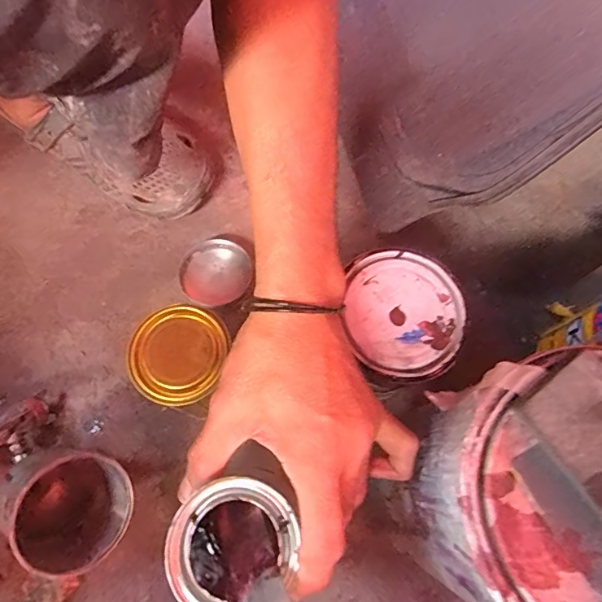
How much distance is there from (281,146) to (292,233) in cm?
4.9

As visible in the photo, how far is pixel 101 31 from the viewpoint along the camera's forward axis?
0.167m

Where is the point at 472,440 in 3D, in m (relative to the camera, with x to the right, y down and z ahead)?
(0.088, 0.072, 0.236)

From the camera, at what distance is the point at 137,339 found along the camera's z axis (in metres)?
0.326

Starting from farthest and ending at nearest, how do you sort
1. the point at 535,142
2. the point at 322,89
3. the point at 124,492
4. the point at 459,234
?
the point at 459,234
the point at 124,492
the point at 535,142
the point at 322,89

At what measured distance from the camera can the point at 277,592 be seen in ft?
0.722

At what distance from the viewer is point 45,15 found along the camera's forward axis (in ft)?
0.507

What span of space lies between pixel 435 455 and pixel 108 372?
12.58 inches

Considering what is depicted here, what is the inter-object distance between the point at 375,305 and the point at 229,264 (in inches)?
7.66

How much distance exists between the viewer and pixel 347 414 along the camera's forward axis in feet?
0.814

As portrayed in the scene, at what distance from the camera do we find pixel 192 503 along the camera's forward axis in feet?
0.838

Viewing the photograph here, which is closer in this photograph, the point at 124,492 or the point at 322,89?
the point at 322,89

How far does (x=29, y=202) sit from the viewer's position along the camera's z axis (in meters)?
0.504

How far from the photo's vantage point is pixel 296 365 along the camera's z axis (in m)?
0.251

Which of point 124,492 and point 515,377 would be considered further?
point 124,492

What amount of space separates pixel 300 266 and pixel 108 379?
28.2 cm

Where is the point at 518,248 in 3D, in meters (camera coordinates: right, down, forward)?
(0.229, -0.055, 0.483)

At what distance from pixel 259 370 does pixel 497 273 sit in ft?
1.115

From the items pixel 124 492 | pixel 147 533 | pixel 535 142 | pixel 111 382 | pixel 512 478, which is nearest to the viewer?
pixel 512 478

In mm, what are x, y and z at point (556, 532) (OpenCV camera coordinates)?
(124, 112, 223)

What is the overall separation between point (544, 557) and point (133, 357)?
0.268 meters

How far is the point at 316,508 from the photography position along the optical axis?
0.757 ft

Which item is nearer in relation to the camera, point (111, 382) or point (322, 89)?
point (322, 89)
